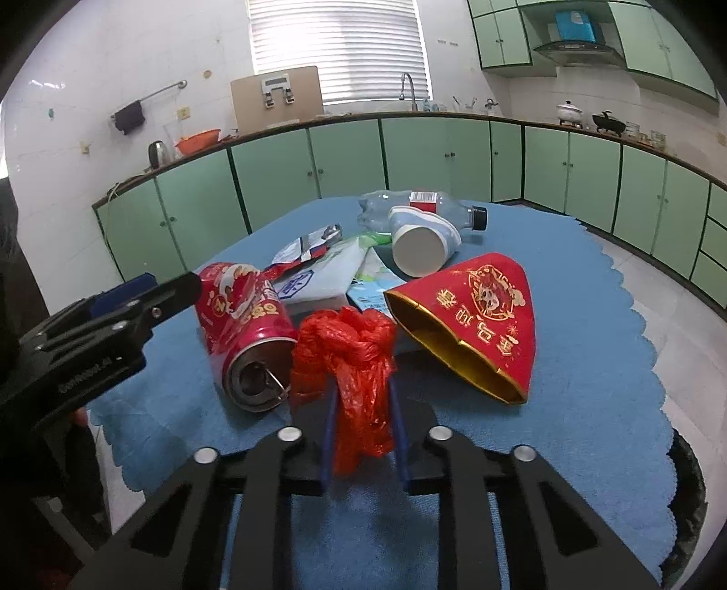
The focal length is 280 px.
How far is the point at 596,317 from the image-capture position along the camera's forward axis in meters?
0.172

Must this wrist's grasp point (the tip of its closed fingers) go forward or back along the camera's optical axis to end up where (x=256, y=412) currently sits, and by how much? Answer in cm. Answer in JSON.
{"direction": "forward", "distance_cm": 2.7}

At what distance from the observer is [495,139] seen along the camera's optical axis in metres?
1.696

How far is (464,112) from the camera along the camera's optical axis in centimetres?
198.0

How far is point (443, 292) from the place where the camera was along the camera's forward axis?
0.144 meters

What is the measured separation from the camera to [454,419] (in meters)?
0.137

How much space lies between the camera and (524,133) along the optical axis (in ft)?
5.649

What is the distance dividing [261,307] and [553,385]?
0.184 metres

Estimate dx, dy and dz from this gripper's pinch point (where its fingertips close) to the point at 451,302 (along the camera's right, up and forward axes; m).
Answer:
(0.045, 0.040, 0.013)

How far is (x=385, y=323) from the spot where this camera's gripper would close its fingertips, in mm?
31

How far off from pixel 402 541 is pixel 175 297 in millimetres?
154

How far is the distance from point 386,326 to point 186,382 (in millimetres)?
166

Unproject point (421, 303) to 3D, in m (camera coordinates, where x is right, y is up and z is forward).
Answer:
(0.029, 0.003, 0.137)

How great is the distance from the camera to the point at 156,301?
104 mm

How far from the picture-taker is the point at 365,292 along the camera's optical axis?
19.5cm

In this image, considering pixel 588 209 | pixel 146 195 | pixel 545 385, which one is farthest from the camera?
pixel 588 209

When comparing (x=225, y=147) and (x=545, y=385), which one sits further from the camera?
(x=225, y=147)

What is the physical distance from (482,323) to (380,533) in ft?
0.387

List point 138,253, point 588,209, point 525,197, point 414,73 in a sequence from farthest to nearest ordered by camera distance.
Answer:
point 525,197 → point 414,73 → point 588,209 → point 138,253

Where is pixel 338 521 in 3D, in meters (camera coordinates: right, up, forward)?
(-0.012, -0.097, 0.101)

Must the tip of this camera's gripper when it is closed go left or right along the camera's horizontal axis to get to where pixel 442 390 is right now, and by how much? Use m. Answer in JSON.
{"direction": "right", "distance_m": 0.045}

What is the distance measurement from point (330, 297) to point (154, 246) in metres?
1.604

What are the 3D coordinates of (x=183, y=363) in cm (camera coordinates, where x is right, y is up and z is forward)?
(-15.4, -4.6, 20.0)

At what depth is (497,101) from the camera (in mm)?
2014

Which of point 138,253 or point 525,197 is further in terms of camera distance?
point 525,197

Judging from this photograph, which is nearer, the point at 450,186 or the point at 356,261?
the point at 356,261

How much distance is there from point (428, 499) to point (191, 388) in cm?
17.7
